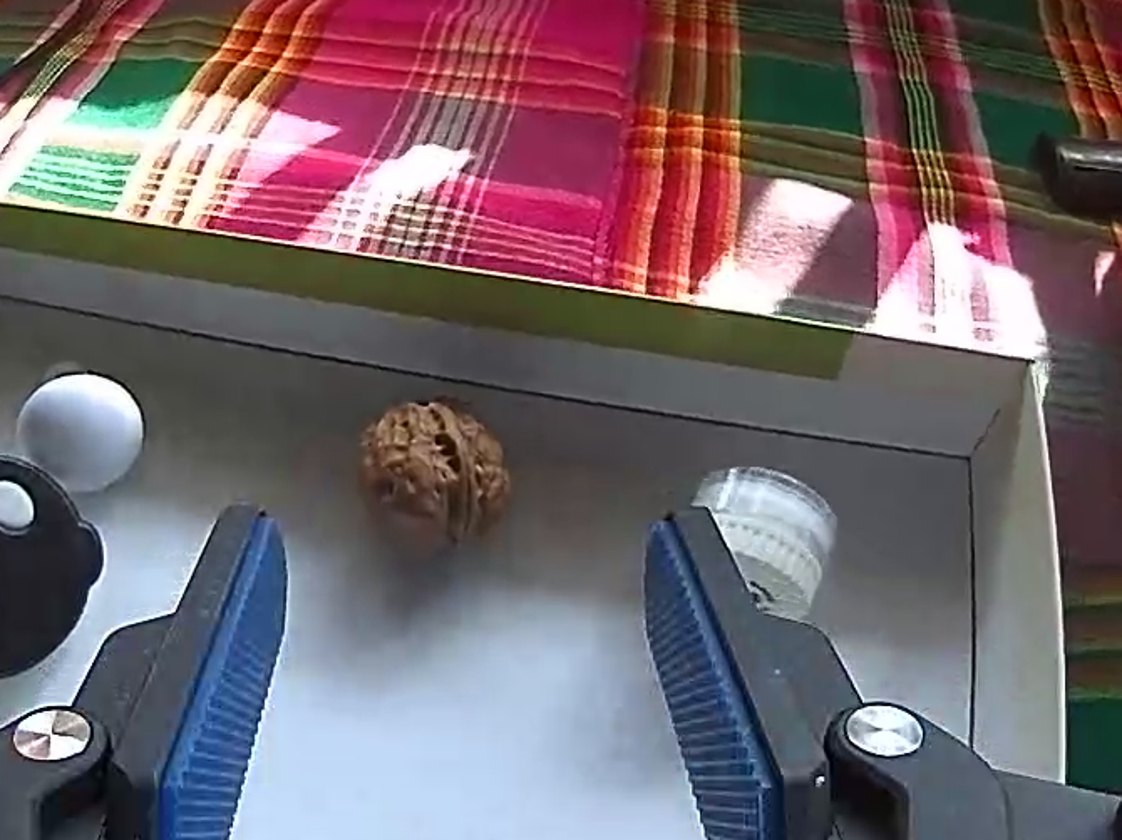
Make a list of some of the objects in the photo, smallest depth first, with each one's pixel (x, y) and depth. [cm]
- white plastic bottle cap: [779, 532], 16.5 cm
- white ball: [84, 430], 19.1 cm

